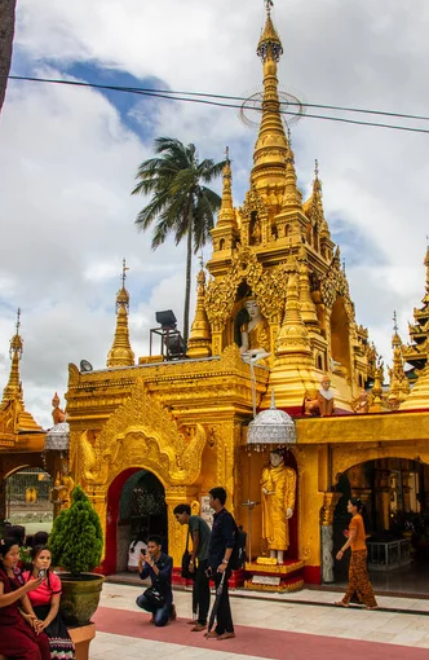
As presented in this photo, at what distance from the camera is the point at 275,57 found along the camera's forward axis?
21.2m

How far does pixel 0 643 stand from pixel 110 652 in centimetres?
214

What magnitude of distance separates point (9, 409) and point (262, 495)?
30.5 ft

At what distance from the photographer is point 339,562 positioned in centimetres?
1441

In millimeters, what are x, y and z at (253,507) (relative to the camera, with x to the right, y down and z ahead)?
(722, 3252, 12446)

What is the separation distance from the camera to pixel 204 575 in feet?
28.8

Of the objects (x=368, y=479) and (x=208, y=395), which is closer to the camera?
(x=208, y=395)

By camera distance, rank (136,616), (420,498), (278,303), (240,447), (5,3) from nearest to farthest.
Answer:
(5,3), (136,616), (240,447), (278,303), (420,498)

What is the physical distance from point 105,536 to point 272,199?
10.1m

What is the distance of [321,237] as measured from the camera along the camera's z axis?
62.5ft

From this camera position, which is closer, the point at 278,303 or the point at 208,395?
the point at 208,395

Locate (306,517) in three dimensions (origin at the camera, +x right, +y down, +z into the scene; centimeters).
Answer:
(164, 332, 1210)

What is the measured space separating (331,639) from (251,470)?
15.5ft

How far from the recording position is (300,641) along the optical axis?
804cm

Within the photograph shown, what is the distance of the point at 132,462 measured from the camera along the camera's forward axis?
507 inches

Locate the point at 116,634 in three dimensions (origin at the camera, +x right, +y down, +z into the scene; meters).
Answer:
(-1.22, 3.79, 8.46)

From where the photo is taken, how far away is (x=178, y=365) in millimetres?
13026

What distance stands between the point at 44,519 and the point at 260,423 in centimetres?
1837

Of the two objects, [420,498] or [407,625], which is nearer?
[407,625]

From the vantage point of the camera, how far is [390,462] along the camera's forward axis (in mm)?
18322

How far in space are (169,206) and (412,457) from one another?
15.9 m

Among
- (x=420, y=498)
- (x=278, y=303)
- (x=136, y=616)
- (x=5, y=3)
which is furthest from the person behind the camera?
(x=420, y=498)

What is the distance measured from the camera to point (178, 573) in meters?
12.1
